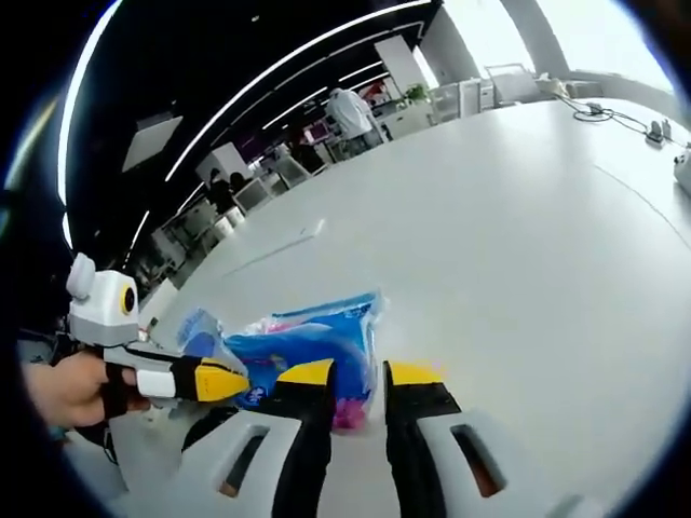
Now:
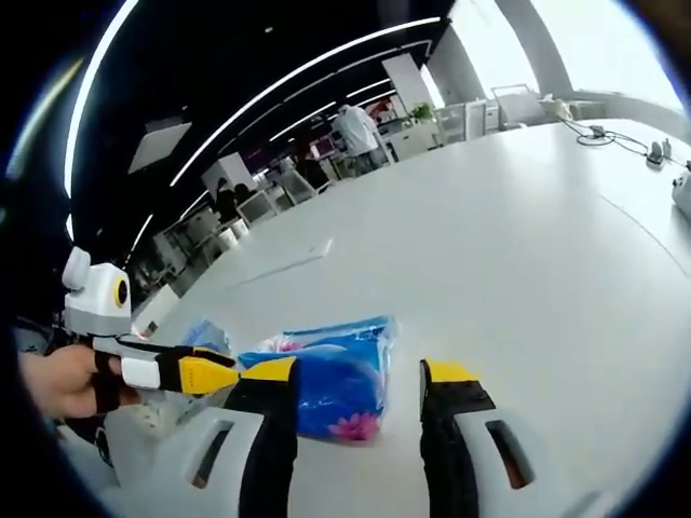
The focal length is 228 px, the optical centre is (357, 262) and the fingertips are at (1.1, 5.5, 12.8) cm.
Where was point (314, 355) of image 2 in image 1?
[300, 335]
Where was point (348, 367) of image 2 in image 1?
[334, 347]
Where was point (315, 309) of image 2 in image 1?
[305, 289]
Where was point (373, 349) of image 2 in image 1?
[356, 326]
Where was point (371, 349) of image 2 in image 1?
[355, 326]
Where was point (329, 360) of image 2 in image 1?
[315, 341]
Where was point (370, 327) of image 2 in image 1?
[359, 305]
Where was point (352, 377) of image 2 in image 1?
[339, 358]
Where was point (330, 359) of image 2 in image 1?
[316, 340]
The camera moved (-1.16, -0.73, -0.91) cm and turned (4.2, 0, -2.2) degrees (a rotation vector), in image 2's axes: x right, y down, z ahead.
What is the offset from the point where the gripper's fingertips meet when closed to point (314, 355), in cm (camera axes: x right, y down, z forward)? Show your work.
Match in image 1: (300, 335)
Lens distortion: small
Corrected for the turn = (300, 335) rotated by (-4.2, 0, 2.2) degrees = (295, 352)
Shift in x = 295 - 314 = -19 px
Pixels from centre = 295 - 357 = -62 px
Depth = (focal length · move right - pixels from centre · move ahead) / shift = (228 · (-1.16) - (-62) · (-0.91)) / (-19) = (-264.48 - 56.42) / (-19) = -320.9 / (-19) = 16.9 cm
Right of the camera ≈ -3.4 cm
Down from the camera ≈ 7.4 cm
Offset = (right, down, depth) - fingertips = (-3.4, 7.4, 16.9) - (1.1, 5.5, 12.8) = (-4.5, 1.9, 4.1) cm
Would the fingertips close on that exact spot? no
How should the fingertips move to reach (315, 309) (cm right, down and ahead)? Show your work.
Match in image 1: (305, 289)
Lens distortion: small
Corrected for the turn = (305, 289) rotated by (-4.2, 0, 2.2) degrees = (303, 304)
Shift in x = 303 - 315 = -12 px
Pixels from centre = 303 - 357 = -54 px
Depth = (focal length · move right - pixels from centre · move ahead) / shift = (228 · (-1.16) - (-54) · (-0.91)) / (-12) = (-264.48 - 49.14) / (-12) = -313.62 / (-12) = 26.1 cm
Right of the camera = (x - centre x) · depth / focal length = (315 - 357) · 26.1 / 228 = -4.8 cm
Down from the camera = (y - centre y) · depth / focal length = (309 - 262) · 26.1 / 228 = 5.4 cm
Offset = (right, down, depth) - fingertips = (-4.8, 5.4, 26.1) - (1.1, 5.5, 12.8) = (-5.9, -0.1, 13.3) cm
Would the fingertips close on that exact spot? no
